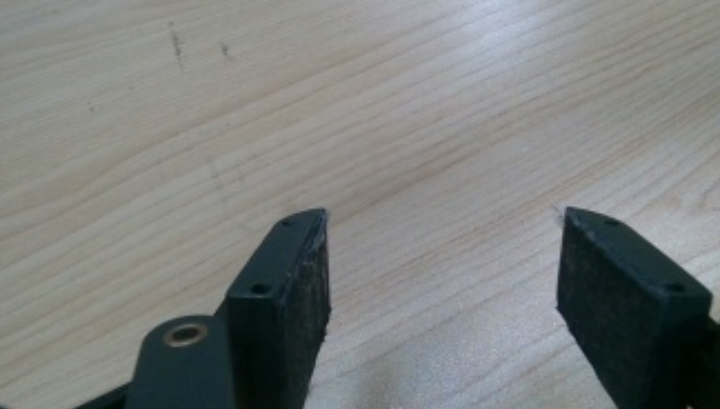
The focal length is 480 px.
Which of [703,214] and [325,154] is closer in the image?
[703,214]

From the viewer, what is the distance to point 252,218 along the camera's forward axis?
173mm

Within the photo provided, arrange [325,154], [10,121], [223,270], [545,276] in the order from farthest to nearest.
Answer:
[10,121]
[325,154]
[223,270]
[545,276]

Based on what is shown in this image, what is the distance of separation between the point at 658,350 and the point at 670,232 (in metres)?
0.09

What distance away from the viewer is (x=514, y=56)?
0.20 metres

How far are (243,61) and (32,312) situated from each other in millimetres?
129

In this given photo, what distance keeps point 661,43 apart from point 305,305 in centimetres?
18.5

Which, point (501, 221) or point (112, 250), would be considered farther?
point (112, 250)

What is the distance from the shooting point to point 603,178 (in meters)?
0.16

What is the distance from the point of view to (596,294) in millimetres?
82

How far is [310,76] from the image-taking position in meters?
0.21

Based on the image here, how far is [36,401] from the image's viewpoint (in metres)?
0.15

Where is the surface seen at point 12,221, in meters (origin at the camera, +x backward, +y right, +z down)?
(-0.193, -0.132, 0.007)

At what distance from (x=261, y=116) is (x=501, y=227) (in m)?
0.11

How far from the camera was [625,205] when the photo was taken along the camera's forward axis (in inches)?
5.88

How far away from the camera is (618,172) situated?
157 mm

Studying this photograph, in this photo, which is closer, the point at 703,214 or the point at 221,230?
the point at 703,214

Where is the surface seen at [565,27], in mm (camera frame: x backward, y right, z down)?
(-201, 88, -75)

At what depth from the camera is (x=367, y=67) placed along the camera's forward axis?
0.21m

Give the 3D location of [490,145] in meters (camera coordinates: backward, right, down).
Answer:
(-0.173, 0.047, -0.021)

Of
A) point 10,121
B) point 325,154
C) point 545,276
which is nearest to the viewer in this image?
point 545,276

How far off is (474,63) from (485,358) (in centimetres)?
12.2

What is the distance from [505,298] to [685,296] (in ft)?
0.25
